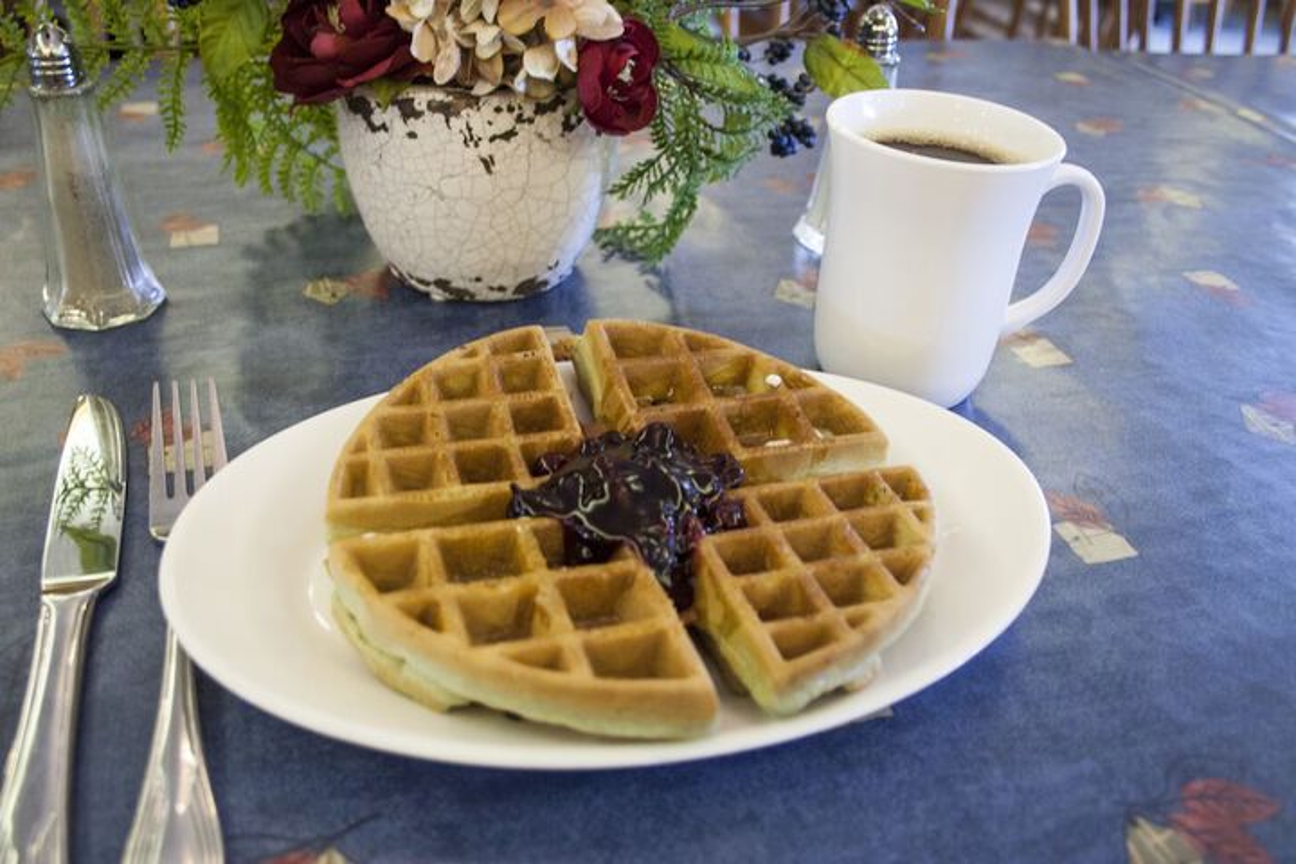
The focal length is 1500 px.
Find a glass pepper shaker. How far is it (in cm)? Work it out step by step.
Pixel: (81, 198)
Edges: (49, 22), (107, 328)
Size in pixels = √((107 - 49)² + (328 - 22)²) = 311 px
True size ≈ 12.4 cm
Distance from the camera = focal length × true size / size in pixels = 1500 × 12.4 / 311 = 59.8 cm
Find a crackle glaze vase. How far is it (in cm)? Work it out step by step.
Pixel: (472, 188)
Edges: (342, 155), (594, 216)
Size in pixels = √((594 - 342)² + (216 - 155)²) = 259 px
True size ≈ 10.2 cm
Distance from the camera = focal length × true size / size in pixels = 1500 × 10.2 / 259 = 59.1 cm
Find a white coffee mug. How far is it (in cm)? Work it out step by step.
Pixel: (936, 238)
Edges: (890, 386), (980, 101)
Size in pixels = √((980 - 890)² + (386 - 101)²) = 299 px
True size ≈ 11.0 cm
Distance from the camera = focal length × true size / size in pixels = 1500 × 11.0 / 299 = 55.2 cm
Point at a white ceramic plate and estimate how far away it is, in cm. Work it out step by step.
Pixel: (328, 684)
Edges: (170, 620), (1041, 569)
Size in pixels = √((1041 - 170)² + (620 - 569)²) = 872 px
True size ≈ 26.1 cm
Distance from the camera = focal length × true size / size in pixels = 1500 × 26.1 / 872 = 44.9 cm
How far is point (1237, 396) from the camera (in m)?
0.60
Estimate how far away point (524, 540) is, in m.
0.45
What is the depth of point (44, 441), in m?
0.53
